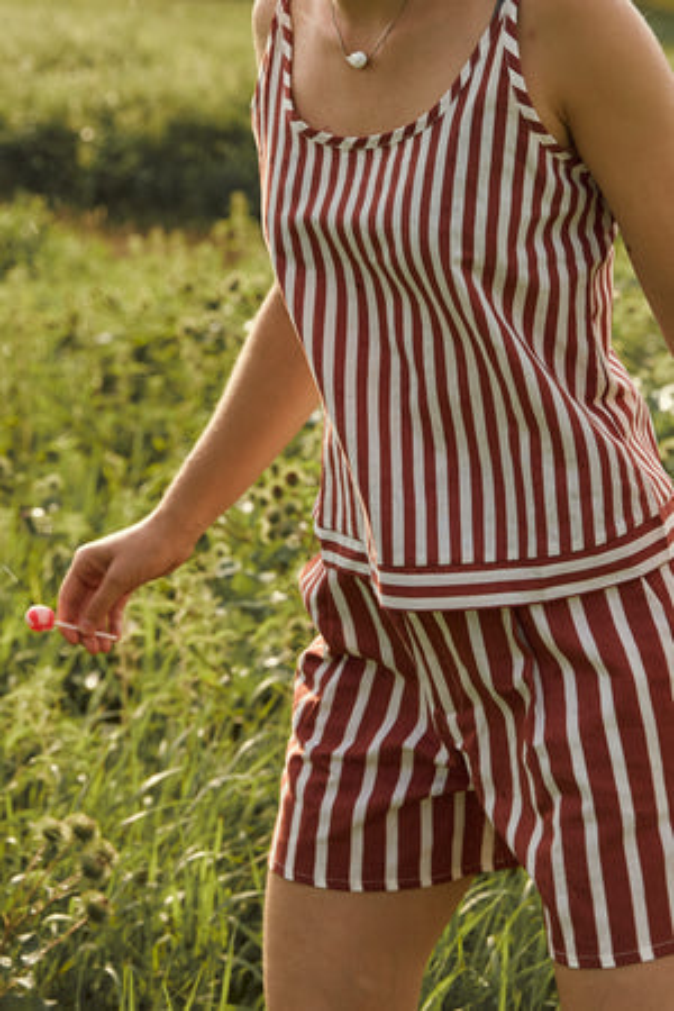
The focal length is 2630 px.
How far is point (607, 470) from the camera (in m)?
2.314
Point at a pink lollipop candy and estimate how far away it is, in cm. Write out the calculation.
Position in the image: (50, 621)
Endpoints: (25, 614), (115, 639)
Size in pixels = √((115 − 25)² + (639 − 614)²) = 93 px
Actual size ≈ 9.5 cm
Depth = focal length × actual size ÷ size in pixels = 2630 × 9.5 ÷ 93 = 268.7 cm
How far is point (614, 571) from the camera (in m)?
2.306
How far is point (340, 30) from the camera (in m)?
2.423
